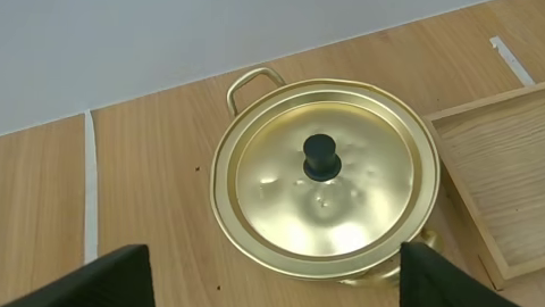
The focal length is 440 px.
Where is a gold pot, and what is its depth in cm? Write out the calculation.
Position in the image: (326, 171)
Opposite edges: (212, 161), (434, 197)
Apparent span = √((434 - 212)² + (197 - 161)²) = 225 px
Real span ≈ 16.7 cm
Distance from the camera = focal length × real span / apparent span = 440 × 16.7 / 225 = 32.7 cm
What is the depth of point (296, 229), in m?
0.30
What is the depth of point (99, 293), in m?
0.09
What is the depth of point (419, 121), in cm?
34.0
